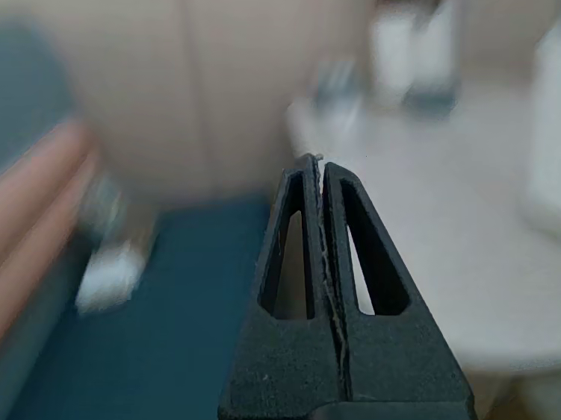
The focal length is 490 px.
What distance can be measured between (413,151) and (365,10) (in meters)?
0.708

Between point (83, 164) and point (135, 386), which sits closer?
point (135, 386)

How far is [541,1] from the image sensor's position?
5.036 ft

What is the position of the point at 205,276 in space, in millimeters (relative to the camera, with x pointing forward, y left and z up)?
(1192, 182, -160)

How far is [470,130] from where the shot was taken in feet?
3.565

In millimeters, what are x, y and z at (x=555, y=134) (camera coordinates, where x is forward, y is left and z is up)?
(603, -343, 95)

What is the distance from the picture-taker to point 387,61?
4.433ft

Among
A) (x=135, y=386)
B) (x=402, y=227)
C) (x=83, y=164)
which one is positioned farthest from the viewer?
(x=83, y=164)

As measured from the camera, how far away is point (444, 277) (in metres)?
0.593

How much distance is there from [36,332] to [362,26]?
1255 millimetres

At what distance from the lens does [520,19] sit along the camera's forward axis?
1552 millimetres

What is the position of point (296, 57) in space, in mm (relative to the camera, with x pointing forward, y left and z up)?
(1540, -52, 494)

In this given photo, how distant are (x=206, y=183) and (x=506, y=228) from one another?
3.825 ft

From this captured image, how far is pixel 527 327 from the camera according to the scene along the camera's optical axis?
0.502m

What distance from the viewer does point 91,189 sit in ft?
4.194

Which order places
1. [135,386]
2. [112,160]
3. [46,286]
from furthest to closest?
[112,160]
[46,286]
[135,386]

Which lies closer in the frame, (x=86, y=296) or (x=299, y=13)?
(x=86, y=296)

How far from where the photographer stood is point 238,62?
1.520 metres

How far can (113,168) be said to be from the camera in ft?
5.296

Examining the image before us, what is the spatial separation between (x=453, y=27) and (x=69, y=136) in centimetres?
105.1

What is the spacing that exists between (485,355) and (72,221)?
982mm

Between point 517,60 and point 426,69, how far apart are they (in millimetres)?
502

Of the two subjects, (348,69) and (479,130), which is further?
(348,69)
